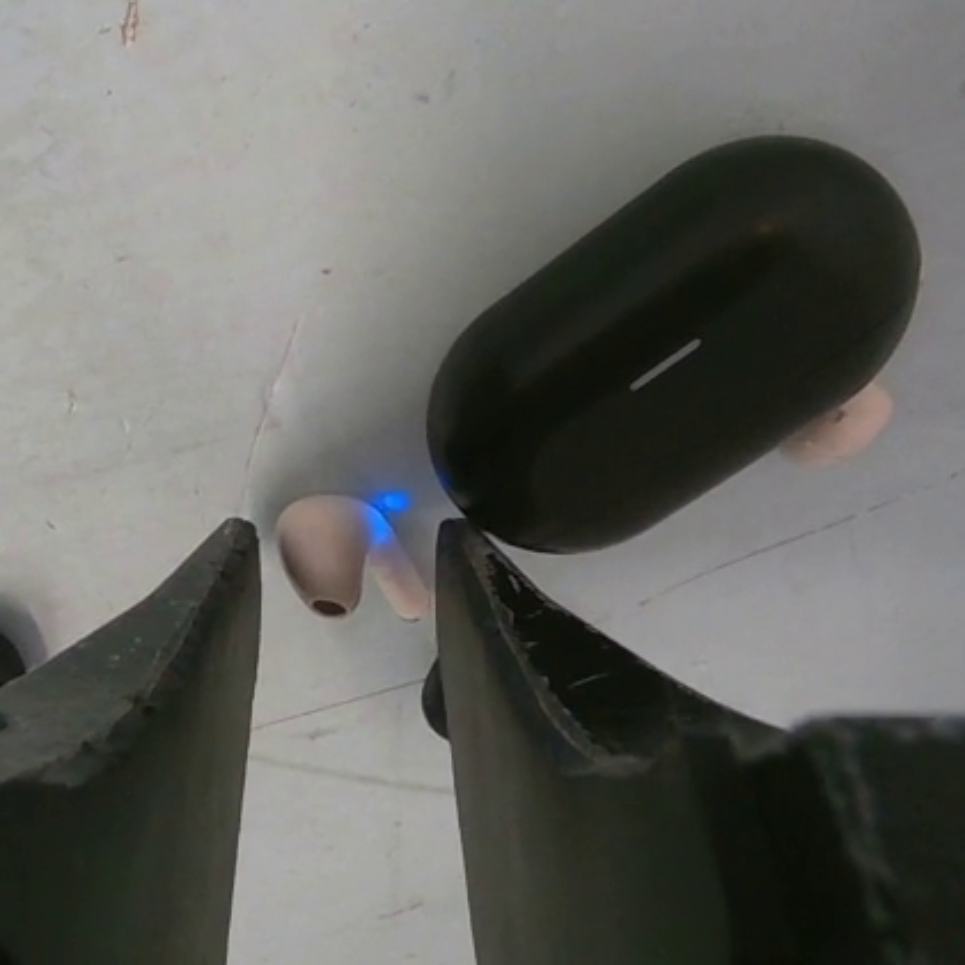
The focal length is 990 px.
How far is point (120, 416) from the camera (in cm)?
14.3
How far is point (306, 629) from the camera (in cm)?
16.8
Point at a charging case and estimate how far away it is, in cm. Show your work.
Pixel: (707, 324)
Endpoints: (450, 491), (894, 195)
Size in the image = √((894 − 450)² + (491 − 195)²) = 534 px
Real size ≈ 6.5 cm
Distance from the camera = focal length × real size / size in the image = 990 × 6.5 / 534 = 12.1 cm
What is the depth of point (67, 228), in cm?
12.7
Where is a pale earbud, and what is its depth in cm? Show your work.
Pixel: (335, 535)
Endpoints: (355, 500), (355, 608)
Size in the image = 608 − 500 = 108 px
Real size ≈ 1.6 cm
Distance from the camera = focal length × real size / size in the image = 990 × 1.6 / 108 = 14.7 cm
